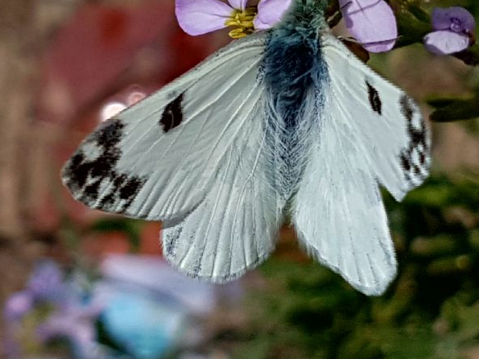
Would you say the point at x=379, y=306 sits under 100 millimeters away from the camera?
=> No.
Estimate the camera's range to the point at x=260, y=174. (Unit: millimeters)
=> I'd estimate 141 millimeters.
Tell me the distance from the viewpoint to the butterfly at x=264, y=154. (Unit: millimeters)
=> I'd say 141 millimeters.
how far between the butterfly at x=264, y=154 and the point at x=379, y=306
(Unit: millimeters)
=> My estimate is 50 millimeters.
